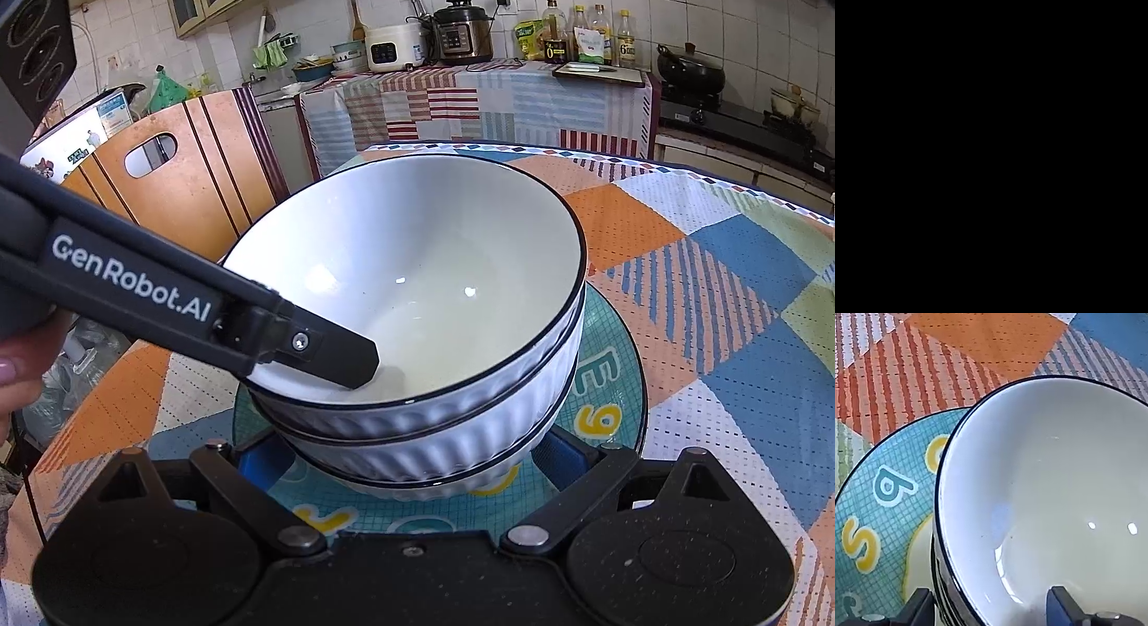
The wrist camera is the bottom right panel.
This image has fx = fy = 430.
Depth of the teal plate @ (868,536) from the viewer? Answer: approximately 20.8 cm
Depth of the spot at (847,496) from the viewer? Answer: approximately 20.0 cm
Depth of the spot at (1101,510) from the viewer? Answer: approximately 17.2 cm
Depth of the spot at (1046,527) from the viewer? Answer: approximately 16.7 cm
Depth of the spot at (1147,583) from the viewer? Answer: approximately 16.2 cm
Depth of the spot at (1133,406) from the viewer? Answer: approximately 16.0 cm
